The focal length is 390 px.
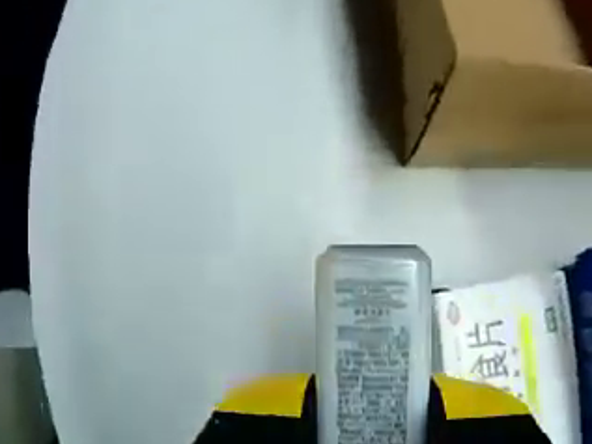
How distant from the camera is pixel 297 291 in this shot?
7.03 inches

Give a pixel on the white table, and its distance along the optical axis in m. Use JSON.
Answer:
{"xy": [215, 176], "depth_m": 0.195}

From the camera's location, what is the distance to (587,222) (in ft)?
0.571

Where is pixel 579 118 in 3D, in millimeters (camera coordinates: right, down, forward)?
(115, -42, 127)

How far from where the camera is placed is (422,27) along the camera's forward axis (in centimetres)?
13.7

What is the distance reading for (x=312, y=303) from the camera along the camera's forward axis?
17.7cm

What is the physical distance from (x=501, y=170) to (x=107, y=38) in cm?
26.2

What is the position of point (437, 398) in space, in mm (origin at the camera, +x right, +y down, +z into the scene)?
(35, 46, 90)

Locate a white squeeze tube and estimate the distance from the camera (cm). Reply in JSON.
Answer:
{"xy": [374, 400], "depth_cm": 8.8}

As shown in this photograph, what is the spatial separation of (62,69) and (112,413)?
0.216 m

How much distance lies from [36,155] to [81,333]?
11.4 cm

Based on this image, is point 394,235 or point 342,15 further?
point 342,15

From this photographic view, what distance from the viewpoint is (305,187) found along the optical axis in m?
0.190

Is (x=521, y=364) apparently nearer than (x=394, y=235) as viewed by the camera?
Yes

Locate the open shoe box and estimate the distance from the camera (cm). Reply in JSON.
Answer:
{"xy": [551, 8], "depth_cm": 21.0}

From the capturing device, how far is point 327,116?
7.83 inches

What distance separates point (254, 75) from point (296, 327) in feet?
0.444

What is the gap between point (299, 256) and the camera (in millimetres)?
182

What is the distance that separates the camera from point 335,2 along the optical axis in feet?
0.718

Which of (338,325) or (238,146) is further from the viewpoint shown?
(238,146)
